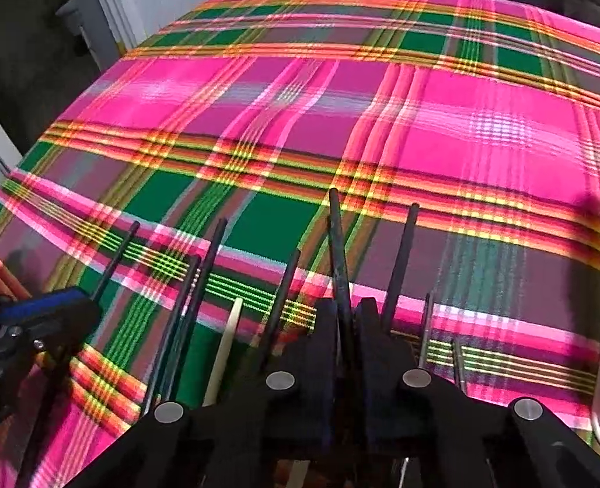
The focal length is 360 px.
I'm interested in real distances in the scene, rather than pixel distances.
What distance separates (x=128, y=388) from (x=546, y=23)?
470 mm

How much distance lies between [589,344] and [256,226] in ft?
0.534

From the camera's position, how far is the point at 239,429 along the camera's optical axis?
0.214ft

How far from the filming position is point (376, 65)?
0.770 feet

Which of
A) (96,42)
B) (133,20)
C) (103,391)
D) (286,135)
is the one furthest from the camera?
(96,42)

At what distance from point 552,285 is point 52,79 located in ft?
11.324

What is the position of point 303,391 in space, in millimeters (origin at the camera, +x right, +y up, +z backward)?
(0, -34, -79)

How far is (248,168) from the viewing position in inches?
7.85

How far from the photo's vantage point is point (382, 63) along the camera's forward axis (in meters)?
0.235

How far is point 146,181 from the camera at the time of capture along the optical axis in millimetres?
213

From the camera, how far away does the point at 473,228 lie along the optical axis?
0.492ft

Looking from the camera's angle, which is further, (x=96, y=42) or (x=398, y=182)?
(x=96, y=42)

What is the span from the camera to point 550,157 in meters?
0.161

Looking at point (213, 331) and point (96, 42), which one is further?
point (96, 42)

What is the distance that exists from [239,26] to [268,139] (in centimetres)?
21.4

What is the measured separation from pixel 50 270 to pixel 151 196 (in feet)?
0.281

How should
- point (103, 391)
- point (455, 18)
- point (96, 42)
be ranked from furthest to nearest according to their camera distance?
point (96, 42) → point (455, 18) → point (103, 391)

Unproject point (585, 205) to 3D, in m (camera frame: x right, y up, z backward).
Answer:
(0.145, 0.018, -0.141)

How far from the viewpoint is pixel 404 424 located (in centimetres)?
6.8

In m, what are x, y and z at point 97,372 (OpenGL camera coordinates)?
(-0.101, -0.063, -0.148)

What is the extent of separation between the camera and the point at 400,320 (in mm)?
136

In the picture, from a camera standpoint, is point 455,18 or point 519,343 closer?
point 519,343

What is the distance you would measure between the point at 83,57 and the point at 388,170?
3.247 meters
